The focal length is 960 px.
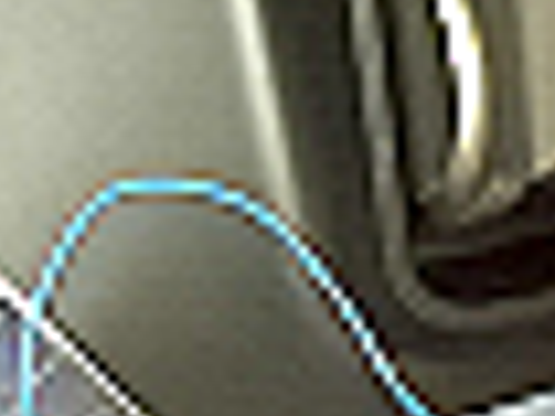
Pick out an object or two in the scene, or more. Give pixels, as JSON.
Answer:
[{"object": "blue cable", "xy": [176, 282]}]

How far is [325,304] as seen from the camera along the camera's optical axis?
40.2 cm

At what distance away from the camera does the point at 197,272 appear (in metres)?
0.382

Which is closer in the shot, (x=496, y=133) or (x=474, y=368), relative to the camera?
(x=496, y=133)

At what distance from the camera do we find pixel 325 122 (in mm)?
384

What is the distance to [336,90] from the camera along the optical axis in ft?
1.236

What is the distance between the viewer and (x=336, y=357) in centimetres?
40.5

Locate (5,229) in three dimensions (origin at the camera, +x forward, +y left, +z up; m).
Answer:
(0.360, 0.103, -0.008)

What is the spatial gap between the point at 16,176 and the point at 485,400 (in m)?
0.229

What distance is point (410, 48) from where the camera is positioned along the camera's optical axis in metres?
0.356

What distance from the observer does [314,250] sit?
15.59 inches

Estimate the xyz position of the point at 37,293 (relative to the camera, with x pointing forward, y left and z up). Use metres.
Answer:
(0.357, 0.091, -0.032)

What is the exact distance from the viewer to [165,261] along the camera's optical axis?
0.377 meters

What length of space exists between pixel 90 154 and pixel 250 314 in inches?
3.59

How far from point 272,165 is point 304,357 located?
0.268 feet

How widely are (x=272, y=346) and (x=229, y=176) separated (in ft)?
0.239

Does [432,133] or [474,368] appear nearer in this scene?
[432,133]
